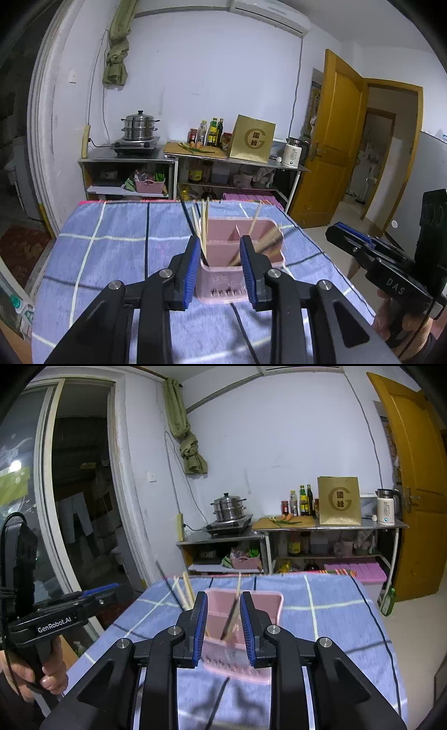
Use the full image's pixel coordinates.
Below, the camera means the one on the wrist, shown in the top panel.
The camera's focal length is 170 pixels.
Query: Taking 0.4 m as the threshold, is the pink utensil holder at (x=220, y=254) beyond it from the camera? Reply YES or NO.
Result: NO
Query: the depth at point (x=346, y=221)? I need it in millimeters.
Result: About 2169 mm from the camera.
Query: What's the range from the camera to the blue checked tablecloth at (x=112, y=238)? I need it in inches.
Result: Close to 14.7 in.
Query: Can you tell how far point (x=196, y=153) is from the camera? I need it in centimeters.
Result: About 115.1 cm from the camera.
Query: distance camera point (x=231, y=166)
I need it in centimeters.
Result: It's roughly 161.8 cm from the lens.
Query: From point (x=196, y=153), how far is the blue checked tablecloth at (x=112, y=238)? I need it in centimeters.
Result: Around 88.3 cm.
